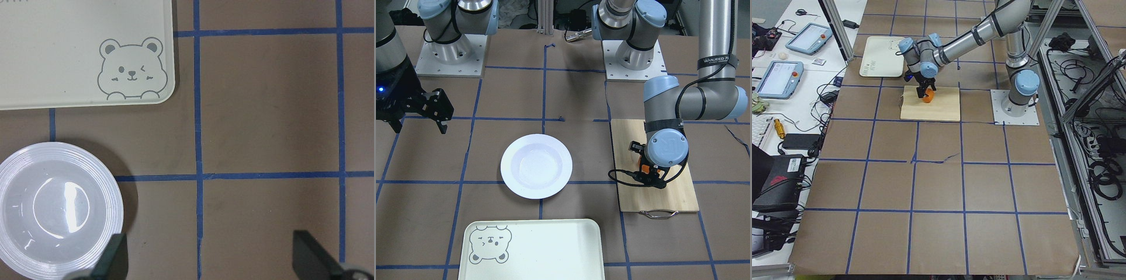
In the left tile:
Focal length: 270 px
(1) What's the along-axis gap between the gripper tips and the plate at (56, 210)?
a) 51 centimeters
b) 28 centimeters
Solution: b
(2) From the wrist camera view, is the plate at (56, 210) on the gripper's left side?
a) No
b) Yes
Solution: b
